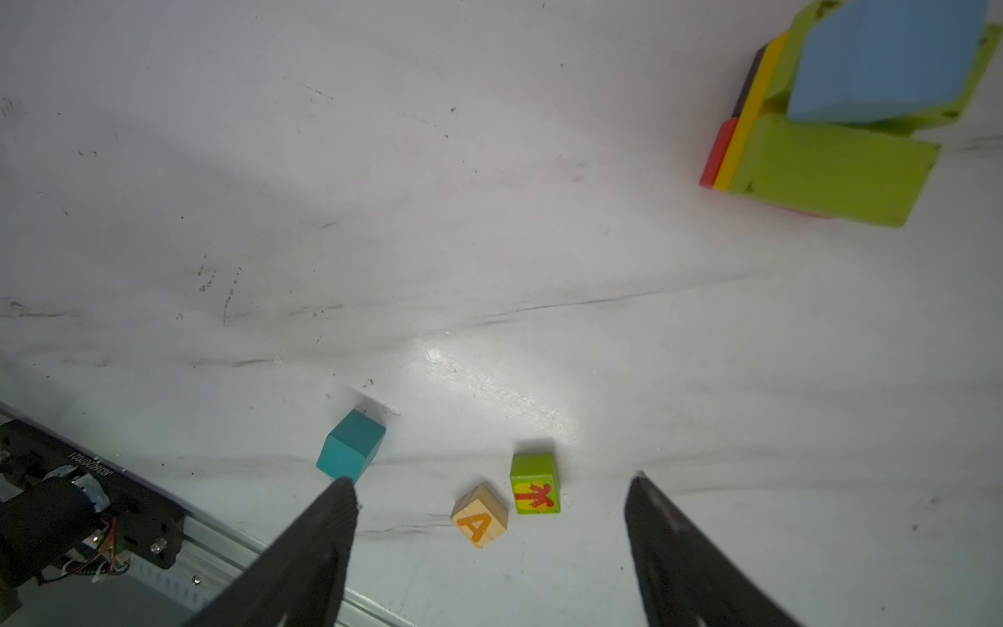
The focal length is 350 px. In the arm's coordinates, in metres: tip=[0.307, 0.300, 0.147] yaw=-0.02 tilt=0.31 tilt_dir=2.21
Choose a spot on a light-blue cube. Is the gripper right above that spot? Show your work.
Light-blue cube: at (353, 440)
Where the gripper would land: (526, 333)
Error right in the image ≈ -0.115 m
Error up in the image ≈ -0.072 m
Image right, in the arm's axes = (cos(yaw), sin(yaw)) = (cos(-0.02), sin(-0.02)) = (1.000, -0.020)
Image up, in the arm's axes = (-sin(yaw), cos(yaw)) = (0.020, 1.000)
Move = error right · image right + error up · image up = -0.115 · (1.000, -0.020) + (-0.072) · (0.020, 1.000) = (-0.116, -0.070) m
New position = tip + move = (0.307, 0.300) + (-0.116, -0.070) = (0.191, 0.230) m
Distance to move = √((-0.116)² + (-0.070)²) = 0.135 m
Lined up (within 0.02 m)? 0.135 ≥ 0.02, so no
